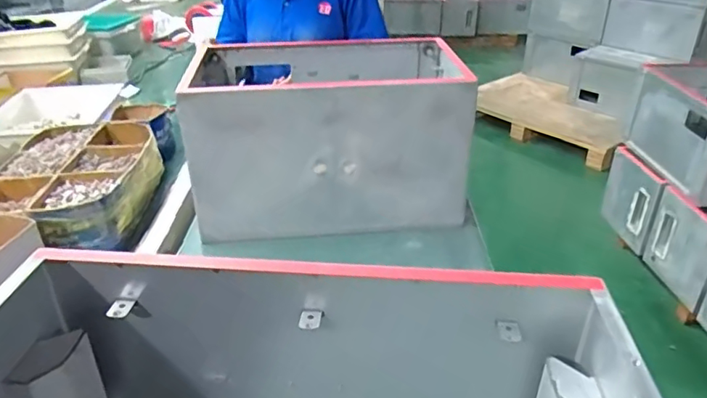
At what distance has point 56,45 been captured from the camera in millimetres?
1985

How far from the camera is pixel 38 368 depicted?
1.674 feet

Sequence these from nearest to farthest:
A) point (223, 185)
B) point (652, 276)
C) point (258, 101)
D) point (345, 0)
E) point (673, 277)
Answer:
point (258, 101)
point (223, 185)
point (345, 0)
point (673, 277)
point (652, 276)

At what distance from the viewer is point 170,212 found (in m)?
1.209

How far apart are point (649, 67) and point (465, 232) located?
4.413 ft

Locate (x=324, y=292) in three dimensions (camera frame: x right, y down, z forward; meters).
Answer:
(-0.035, 0.111, 0.666)

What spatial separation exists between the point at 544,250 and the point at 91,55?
2.008 metres

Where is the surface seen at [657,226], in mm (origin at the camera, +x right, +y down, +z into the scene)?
(1079, 99, 1981)

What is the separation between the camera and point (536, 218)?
8.174ft

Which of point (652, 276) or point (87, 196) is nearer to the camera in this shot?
point (87, 196)

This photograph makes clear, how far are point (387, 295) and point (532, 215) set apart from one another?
1.971 meters

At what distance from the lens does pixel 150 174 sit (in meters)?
1.220

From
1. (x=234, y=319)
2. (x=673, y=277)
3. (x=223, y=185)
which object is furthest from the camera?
(x=673, y=277)

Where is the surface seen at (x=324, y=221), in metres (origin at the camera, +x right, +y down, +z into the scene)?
(-0.056, 0.043, 1.094)

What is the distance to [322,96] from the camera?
966 millimetres

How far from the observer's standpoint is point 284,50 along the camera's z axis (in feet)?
4.179

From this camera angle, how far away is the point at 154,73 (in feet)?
7.441

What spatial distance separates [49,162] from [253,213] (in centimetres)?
44.6

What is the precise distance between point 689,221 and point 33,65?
2.274m

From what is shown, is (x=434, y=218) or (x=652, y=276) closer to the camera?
(x=434, y=218)

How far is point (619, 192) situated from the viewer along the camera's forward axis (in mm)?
2175

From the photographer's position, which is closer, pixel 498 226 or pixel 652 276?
pixel 652 276

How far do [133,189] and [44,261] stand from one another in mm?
663
